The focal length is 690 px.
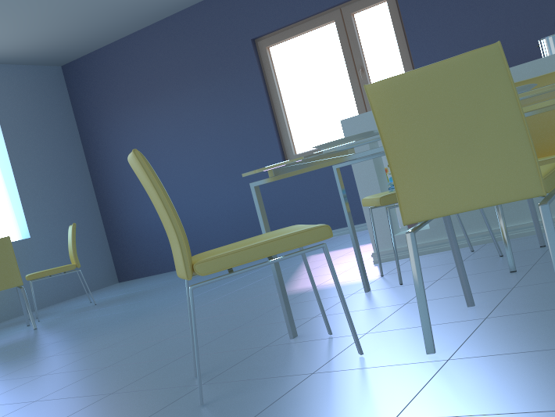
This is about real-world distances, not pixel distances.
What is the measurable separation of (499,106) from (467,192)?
0.72 ft

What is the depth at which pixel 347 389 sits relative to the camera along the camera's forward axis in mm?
1646

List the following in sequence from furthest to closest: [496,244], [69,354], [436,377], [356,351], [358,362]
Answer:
[69,354] > [496,244] > [356,351] > [358,362] > [436,377]

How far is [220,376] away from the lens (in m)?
2.11

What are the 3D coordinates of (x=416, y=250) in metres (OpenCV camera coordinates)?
(0.35, 0.11, 1.75)

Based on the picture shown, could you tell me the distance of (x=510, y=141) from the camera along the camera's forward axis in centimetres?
160

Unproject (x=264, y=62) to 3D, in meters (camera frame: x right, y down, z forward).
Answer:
(-0.12, -1.37, 6.52)

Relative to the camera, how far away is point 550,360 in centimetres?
146

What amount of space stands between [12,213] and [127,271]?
4.47 ft

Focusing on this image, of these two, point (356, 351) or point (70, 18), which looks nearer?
point (356, 351)

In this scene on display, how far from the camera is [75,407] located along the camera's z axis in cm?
223

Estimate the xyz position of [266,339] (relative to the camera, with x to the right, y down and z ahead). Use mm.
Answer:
(-40, 470, 2501)

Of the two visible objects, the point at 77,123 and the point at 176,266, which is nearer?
the point at 176,266

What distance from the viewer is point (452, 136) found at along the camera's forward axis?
1.65 metres

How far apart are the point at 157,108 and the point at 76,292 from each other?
6.92 ft

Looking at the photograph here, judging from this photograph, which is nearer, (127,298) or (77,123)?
(127,298)

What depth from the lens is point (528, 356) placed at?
5.00 feet

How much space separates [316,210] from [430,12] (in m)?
2.01

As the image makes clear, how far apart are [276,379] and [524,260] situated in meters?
1.26

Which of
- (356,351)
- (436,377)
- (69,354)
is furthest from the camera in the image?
(69,354)

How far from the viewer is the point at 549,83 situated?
9.00 ft

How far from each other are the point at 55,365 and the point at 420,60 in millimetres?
3854

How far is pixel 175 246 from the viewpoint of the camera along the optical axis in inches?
74.0
